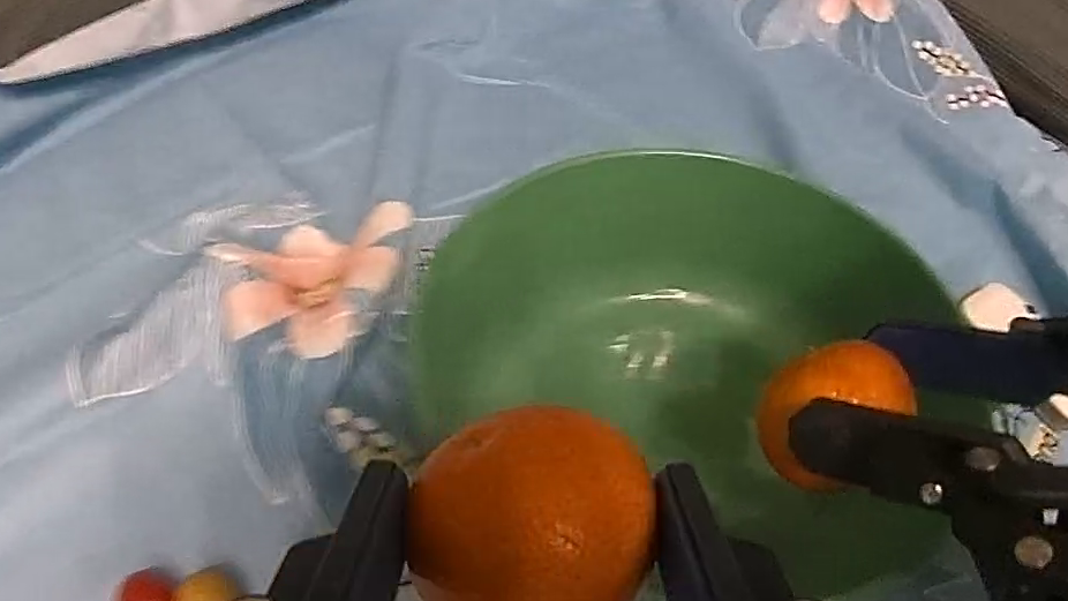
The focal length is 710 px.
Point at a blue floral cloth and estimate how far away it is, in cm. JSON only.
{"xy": [46, 333], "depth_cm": 29.6}
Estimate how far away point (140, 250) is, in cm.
34.6
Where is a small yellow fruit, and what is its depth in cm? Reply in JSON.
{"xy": [193, 588], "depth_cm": 21.0}
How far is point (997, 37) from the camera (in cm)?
54.9
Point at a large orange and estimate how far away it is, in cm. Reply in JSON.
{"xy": [533, 510], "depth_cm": 9.8}
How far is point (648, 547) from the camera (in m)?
0.103
